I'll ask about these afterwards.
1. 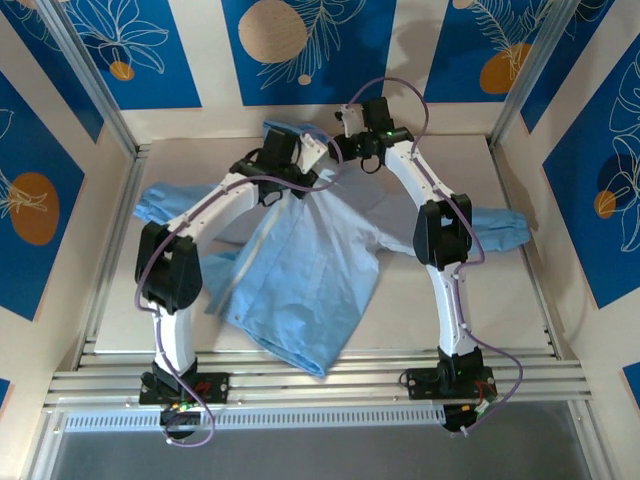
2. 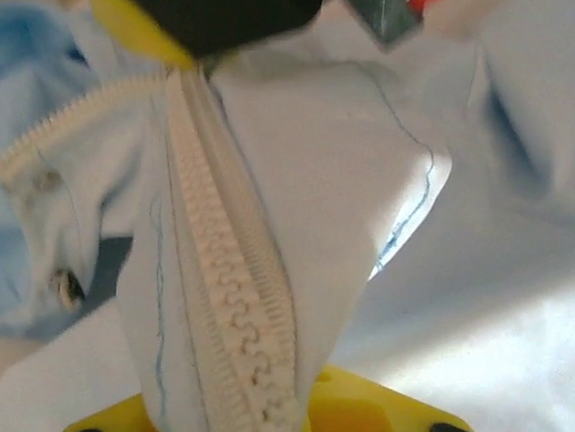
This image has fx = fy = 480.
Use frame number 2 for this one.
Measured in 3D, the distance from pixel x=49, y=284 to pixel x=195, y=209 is 176 mm.
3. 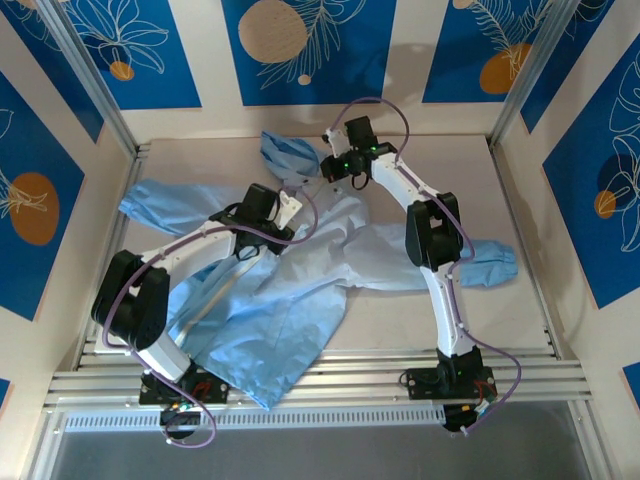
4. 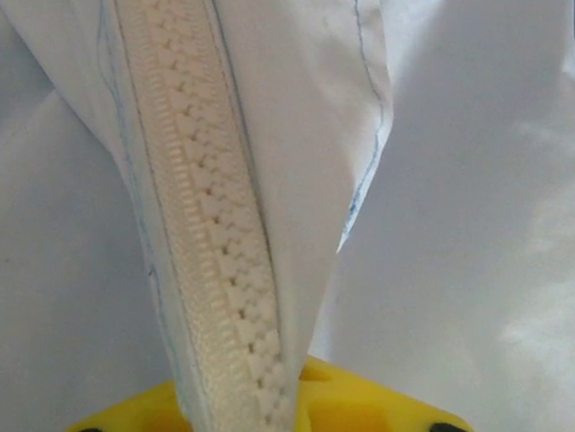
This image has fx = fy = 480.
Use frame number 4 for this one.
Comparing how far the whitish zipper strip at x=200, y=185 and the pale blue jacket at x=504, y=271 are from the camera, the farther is the pale blue jacket.
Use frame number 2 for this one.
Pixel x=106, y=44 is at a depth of 253 mm.
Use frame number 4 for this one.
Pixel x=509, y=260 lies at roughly 152 mm from the camera.
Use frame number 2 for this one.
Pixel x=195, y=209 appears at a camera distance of 84 mm.
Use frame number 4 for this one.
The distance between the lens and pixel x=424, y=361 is 143 mm.
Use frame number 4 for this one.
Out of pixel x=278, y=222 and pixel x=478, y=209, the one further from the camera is pixel x=478, y=209.
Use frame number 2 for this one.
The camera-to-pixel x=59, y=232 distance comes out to 207 mm.
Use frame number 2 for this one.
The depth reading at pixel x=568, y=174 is 265 mm.
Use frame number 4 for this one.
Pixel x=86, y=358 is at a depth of 133 mm.
